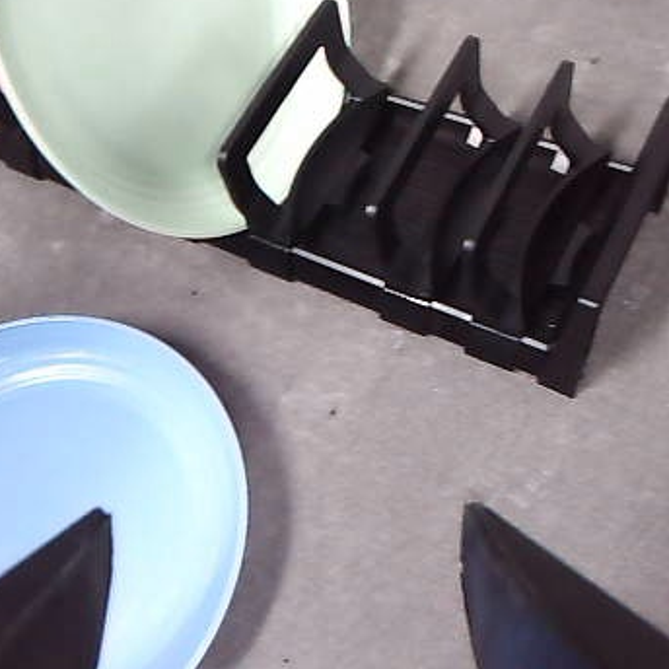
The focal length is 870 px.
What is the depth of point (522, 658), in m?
0.096
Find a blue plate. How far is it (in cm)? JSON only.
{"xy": [35, 424], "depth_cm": 41.1}
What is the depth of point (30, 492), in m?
0.396
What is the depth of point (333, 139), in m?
0.432
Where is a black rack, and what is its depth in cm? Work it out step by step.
Location: (475, 226)
Edge pixels: (264, 84), (634, 237)
Size in the image = √((634 − 264)² + (237 − 84)²) = 400 px
Real size ≈ 17.2 cm
Distance from the camera = focal length × real size / size in the image = 870 × 17.2 / 400 = 37.4 cm
